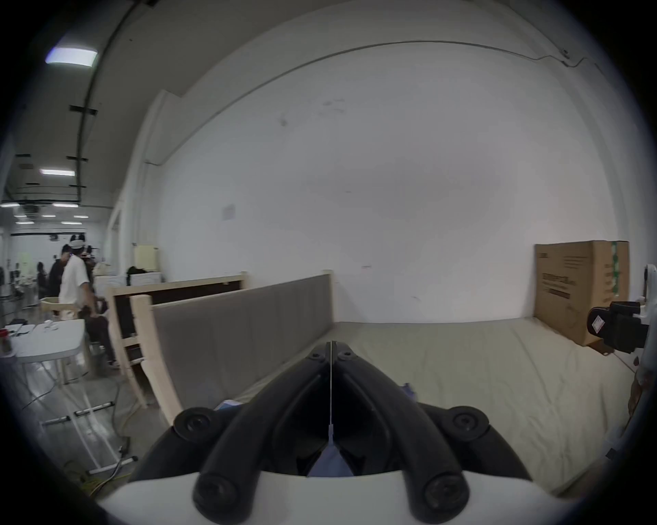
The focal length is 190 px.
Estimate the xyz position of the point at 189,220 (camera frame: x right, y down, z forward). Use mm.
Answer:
(-1899, -591, 2185)

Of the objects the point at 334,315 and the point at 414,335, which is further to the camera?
the point at 334,315

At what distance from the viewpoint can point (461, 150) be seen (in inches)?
39.74

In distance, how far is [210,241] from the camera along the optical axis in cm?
197.0

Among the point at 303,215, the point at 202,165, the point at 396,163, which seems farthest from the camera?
the point at 202,165

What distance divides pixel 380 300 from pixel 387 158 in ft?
3.325

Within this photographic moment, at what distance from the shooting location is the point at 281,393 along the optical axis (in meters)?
0.063

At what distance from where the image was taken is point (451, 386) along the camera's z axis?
48.7 centimetres

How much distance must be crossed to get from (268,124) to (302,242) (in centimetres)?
134.9

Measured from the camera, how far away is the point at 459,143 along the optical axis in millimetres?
1007

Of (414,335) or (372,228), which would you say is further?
(372,228)

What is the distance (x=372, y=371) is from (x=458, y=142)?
1.586 meters

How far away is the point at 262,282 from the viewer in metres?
1.678

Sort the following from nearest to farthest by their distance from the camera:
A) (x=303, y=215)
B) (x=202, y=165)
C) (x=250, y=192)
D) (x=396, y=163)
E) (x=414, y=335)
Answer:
(x=414, y=335) < (x=396, y=163) < (x=303, y=215) < (x=250, y=192) < (x=202, y=165)

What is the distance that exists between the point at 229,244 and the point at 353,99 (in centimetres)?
182.6

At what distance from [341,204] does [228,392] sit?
1.298 m

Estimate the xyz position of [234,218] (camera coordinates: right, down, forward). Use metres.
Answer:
(-0.961, -0.461, 1.802)

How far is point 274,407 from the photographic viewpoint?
0.055 metres

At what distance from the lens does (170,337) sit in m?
0.361

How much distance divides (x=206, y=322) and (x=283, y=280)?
111.1 cm

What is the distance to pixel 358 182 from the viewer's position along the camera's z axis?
131.8 cm

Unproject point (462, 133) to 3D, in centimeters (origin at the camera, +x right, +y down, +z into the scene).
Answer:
(97.3, -95.0, 98.4)

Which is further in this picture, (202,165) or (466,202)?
(202,165)
